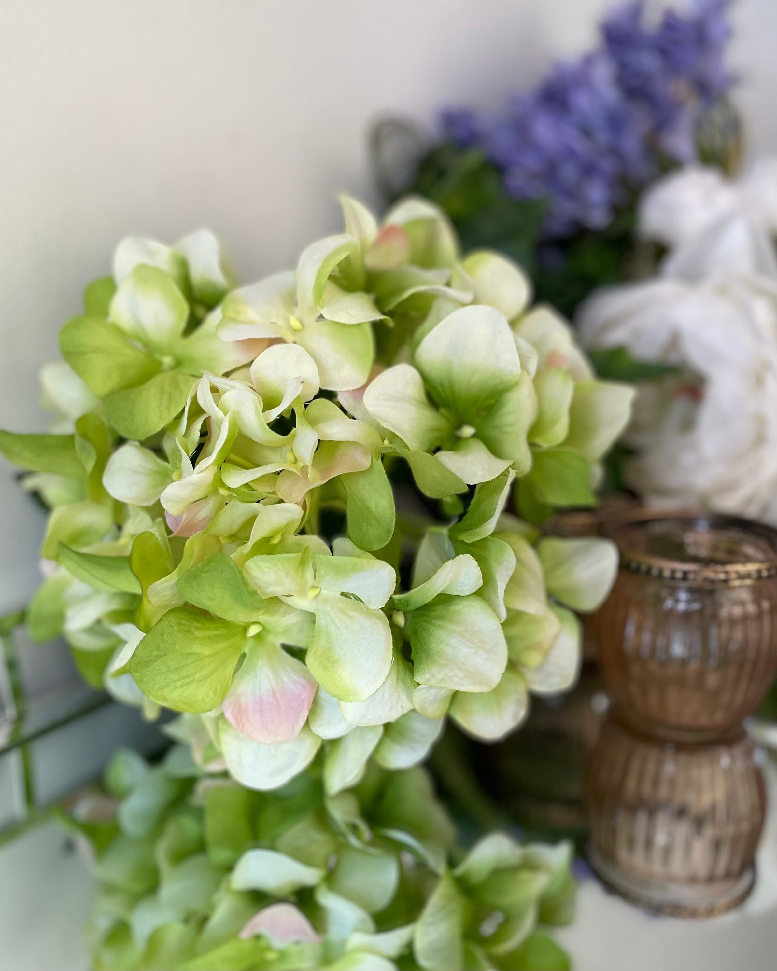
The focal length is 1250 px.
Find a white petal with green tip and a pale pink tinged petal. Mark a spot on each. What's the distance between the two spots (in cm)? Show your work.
White petal with green tip: at (469, 359), depth ≈ 33.9 cm
Pale pink tinged petal: at (270, 695), depth ≈ 31.7 cm
Offset across the image ≈ 10.2 cm
Depth offset = 33.9 - 31.7 = 2.2 cm
Total distance = √(offset across the image² + depth offset²) = √(10.2² + 2.2²) = 10.4 cm
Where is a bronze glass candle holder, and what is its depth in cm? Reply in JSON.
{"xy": [676, 819], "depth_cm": 44.3}
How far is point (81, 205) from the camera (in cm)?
41.8
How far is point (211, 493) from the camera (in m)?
0.32
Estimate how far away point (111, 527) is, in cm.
36.8
